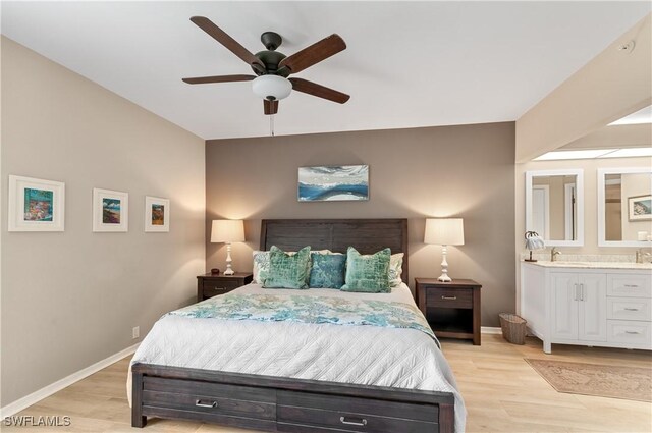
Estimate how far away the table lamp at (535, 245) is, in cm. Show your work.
Opposite edges: (534, 231), (535, 261)
Physical size ≈ 36.6 cm
Size in pixels = sqrt((535 - 534)^2 + (261 - 231)^2) = 30 px
Focal length ≈ 310 px
Depth = focal length * physical size / size in pixels = 310 * 36.6 / 30 = 378.2 cm
